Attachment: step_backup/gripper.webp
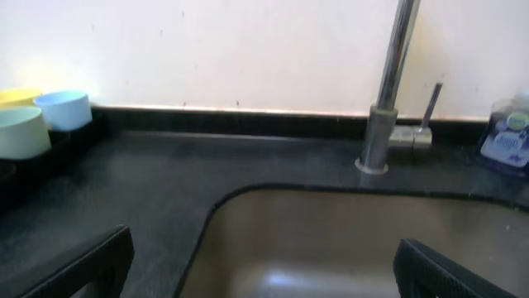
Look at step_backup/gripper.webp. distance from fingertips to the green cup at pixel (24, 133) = 44 centimetres
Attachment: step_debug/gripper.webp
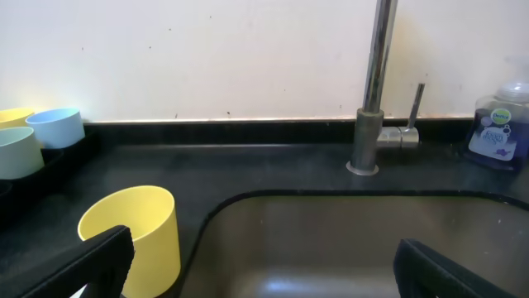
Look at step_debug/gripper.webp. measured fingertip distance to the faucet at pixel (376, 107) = 33 centimetres
